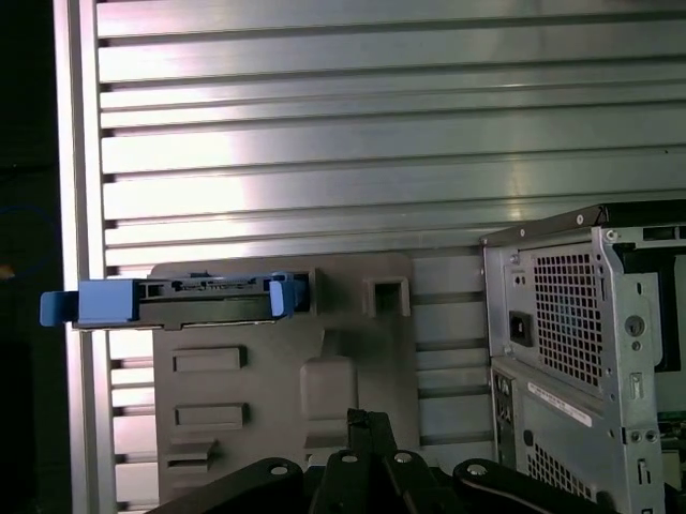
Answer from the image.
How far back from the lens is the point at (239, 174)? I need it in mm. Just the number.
363
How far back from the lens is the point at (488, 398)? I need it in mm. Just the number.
357
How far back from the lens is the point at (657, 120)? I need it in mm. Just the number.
368
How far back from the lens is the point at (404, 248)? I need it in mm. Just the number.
362
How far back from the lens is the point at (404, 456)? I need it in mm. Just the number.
110
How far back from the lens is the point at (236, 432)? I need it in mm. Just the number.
348
